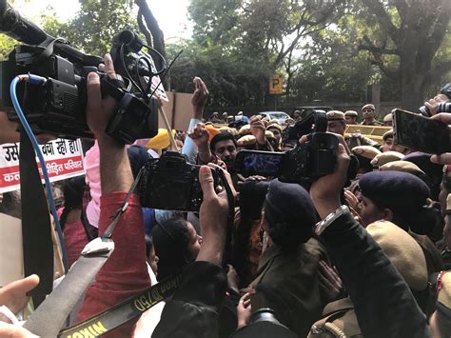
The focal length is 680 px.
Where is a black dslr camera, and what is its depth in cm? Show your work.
Pixel: (298, 157)
Opposite edges: (239, 172), (338, 141)
Apparent span = √((338 - 239)² + (172 - 141)²) = 104 px
True span ≈ 18.9 cm
Depth = focal length × true span / apparent span = 680 × 18.9 / 104 = 123.6 cm
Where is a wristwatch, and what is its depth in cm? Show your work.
Pixel: (329, 219)
Opposite edges: (314, 231), (346, 206)
Apparent span = √((346 - 314)² + (231 - 206)²) = 41 px
True span ≈ 7.0 cm
Depth = focal length × true span / apparent span = 680 × 7.0 / 41 = 116.1 cm
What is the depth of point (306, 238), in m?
1.50
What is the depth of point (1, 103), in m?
1.15
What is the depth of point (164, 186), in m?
1.23
